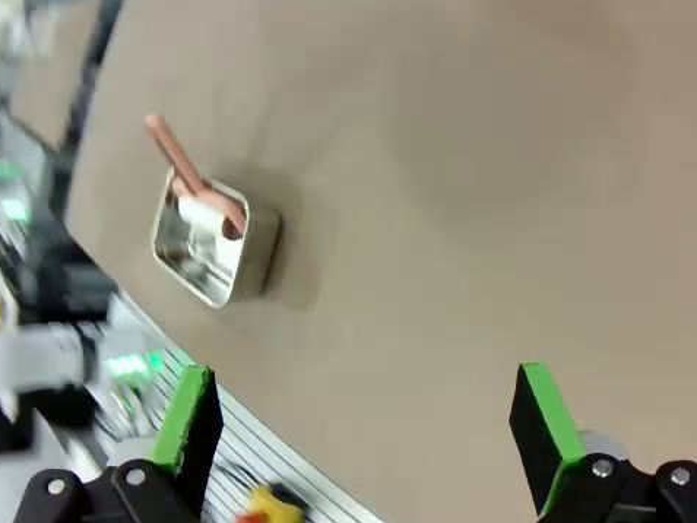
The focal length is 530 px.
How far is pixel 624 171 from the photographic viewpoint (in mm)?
355

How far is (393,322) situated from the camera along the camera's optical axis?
0.483 m

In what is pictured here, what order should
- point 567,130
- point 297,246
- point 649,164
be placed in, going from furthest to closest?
point 297,246, point 567,130, point 649,164

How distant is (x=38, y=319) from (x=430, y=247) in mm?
1980

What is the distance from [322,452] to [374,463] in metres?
0.067

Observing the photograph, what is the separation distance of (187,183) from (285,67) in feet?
0.586

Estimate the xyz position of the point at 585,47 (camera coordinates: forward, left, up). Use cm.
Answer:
(37.4, -19.0, 17.2)

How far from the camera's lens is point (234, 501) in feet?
2.785

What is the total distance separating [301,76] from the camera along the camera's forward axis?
1.902ft

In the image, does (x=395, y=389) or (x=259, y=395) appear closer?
(x=395, y=389)

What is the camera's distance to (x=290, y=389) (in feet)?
1.855

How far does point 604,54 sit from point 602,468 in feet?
1.221

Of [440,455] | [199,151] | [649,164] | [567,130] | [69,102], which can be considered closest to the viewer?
[649,164]

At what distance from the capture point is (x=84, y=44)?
153.6 centimetres

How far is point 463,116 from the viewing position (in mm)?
445

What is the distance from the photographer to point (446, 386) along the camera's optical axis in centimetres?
44.6

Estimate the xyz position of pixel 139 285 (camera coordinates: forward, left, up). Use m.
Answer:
(0.791, 0.329, -0.040)

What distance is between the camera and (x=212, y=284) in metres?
0.624

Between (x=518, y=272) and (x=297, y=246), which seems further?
(x=297, y=246)

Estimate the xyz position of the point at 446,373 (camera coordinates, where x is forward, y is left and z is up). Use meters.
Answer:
(0.446, -0.084, -0.097)

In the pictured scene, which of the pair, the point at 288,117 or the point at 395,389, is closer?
the point at 395,389

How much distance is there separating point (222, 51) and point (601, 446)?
2.337ft

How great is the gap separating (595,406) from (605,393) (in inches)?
0.52
